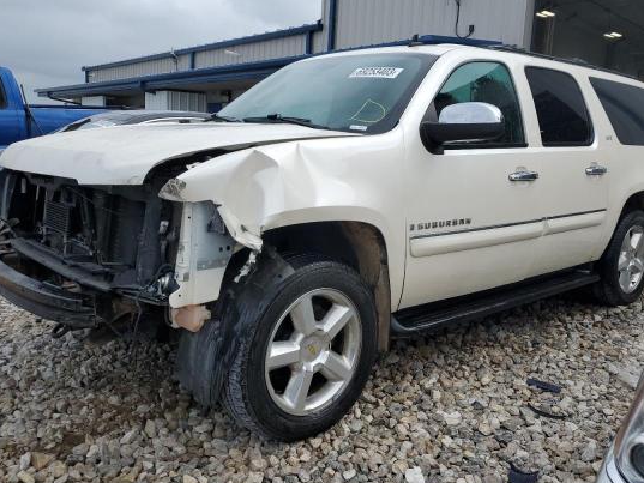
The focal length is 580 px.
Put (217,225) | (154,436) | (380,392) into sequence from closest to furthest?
(217,225) → (154,436) → (380,392)

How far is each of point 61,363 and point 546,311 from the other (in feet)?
12.1

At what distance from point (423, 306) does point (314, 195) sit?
4.05ft

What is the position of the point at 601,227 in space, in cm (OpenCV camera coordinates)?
(207, -11, 432)

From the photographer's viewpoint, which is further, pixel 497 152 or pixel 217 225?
pixel 497 152

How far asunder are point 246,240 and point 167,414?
3.96ft

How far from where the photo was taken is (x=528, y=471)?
259 centimetres

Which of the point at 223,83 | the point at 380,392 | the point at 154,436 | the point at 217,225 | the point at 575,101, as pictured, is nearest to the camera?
the point at 217,225

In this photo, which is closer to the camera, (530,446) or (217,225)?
(217,225)

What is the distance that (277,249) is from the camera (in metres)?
2.68

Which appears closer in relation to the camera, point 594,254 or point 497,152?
point 497,152

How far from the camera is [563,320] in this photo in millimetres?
4607

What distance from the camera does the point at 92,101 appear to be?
27.7 m

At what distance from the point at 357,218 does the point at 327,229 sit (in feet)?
0.74

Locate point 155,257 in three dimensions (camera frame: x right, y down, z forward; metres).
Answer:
(-0.67, 0.06, 2.32)

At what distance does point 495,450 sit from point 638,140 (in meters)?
3.14

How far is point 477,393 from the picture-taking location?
3.30 m

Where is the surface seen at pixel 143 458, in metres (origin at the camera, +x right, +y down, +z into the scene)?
(-0.79, 0.96, 2.56)

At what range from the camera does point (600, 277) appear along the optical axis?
15.4 feet

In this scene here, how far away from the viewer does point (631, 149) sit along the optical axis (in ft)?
14.8

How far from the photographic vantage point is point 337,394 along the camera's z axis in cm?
277

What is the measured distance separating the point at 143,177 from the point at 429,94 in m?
1.61

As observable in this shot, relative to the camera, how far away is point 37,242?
3.09 metres
